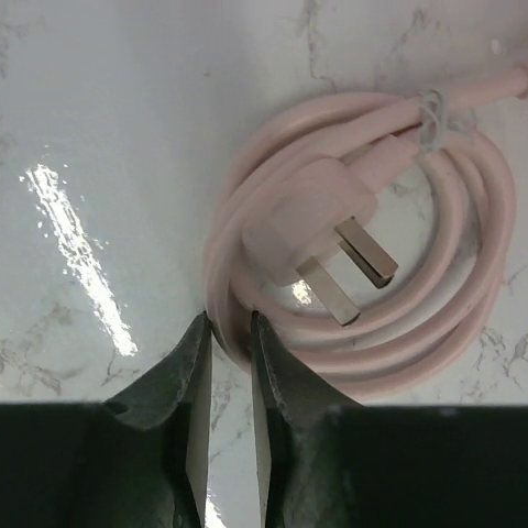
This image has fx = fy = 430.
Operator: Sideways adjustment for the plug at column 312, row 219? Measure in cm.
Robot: Maybe 2.1 centimetres to the right.
